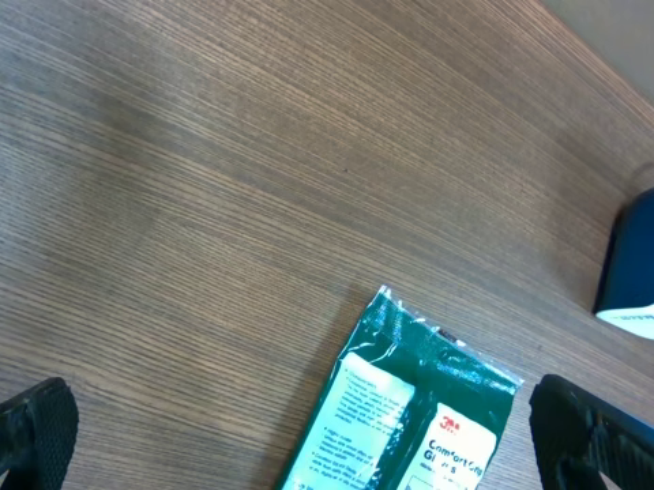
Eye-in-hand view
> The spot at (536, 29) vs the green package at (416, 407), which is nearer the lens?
green package at (416, 407)
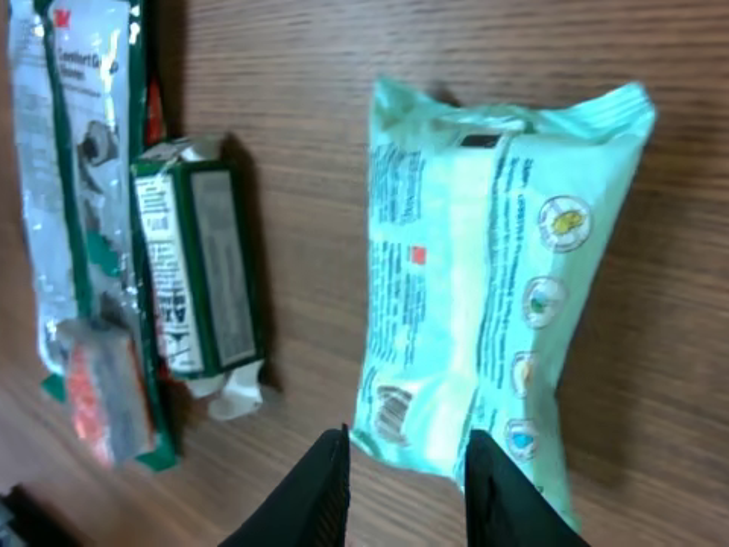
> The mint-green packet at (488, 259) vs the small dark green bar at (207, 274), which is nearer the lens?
mint-green packet
